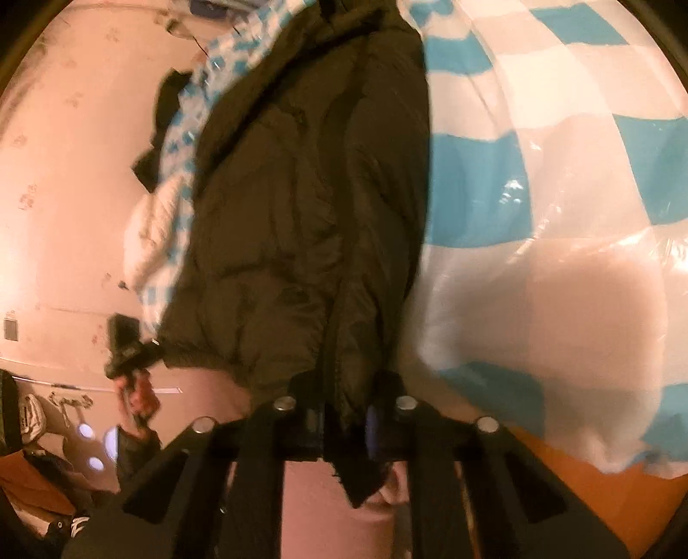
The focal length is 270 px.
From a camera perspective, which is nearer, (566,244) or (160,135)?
(566,244)

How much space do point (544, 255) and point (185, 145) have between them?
932 mm

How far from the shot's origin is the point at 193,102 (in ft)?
2.04

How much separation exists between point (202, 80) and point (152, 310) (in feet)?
2.61

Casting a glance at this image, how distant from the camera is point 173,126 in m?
0.62

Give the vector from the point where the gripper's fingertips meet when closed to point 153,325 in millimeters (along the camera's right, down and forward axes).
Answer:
(-589, 98, 495)

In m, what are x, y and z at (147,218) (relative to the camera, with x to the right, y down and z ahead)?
(-0.639, -0.204, 0.640)

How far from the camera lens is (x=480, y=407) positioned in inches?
4.95

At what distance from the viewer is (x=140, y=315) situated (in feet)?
2.53

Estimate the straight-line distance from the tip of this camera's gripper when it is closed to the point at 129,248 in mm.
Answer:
858

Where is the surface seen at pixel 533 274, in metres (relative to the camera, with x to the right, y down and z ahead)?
(0.099, -0.003, 0.111)

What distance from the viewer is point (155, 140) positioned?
0.65 meters

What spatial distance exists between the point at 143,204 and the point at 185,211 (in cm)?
18.3

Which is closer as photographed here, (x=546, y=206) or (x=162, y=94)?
(x=546, y=206)

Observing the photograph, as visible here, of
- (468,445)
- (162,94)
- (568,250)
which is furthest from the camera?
(162,94)

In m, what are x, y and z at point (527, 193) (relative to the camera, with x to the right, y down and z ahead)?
(0.100, -0.048, 0.111)

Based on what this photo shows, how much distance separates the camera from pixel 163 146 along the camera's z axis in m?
0.65

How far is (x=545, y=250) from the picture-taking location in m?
0.11

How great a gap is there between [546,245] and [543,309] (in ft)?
0.11

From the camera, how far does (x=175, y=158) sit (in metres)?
0.64

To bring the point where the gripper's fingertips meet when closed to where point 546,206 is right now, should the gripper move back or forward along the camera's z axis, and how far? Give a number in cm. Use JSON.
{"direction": "back", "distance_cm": 2.5}

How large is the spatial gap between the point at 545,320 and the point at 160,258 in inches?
32.96

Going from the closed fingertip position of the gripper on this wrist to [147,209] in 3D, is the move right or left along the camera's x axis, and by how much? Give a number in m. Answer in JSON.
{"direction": "left", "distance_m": 0.650}

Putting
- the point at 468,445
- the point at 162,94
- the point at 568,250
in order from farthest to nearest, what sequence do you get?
the point at 162,94, the point at 568,250, the point at 468,445

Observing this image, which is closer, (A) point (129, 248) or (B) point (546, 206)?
(B) point (546, 206)

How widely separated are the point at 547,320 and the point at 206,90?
39.75 inches

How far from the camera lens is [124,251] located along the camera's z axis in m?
0.63
